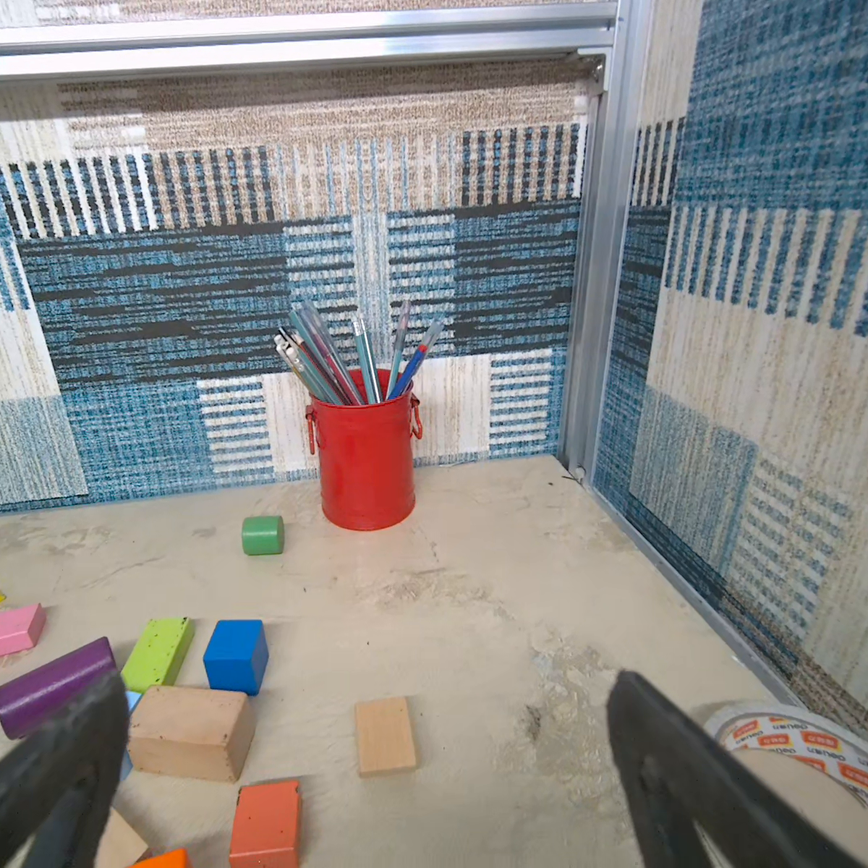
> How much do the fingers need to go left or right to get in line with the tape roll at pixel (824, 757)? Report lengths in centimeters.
right by 22.5 cm
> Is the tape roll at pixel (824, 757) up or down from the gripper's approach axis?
down
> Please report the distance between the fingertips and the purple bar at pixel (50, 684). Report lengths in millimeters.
roughly 285 mm
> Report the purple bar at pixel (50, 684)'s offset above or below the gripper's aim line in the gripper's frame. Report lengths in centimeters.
down by 16.6 cm
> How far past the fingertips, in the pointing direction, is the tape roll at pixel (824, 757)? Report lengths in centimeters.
roughly 8.8 cm
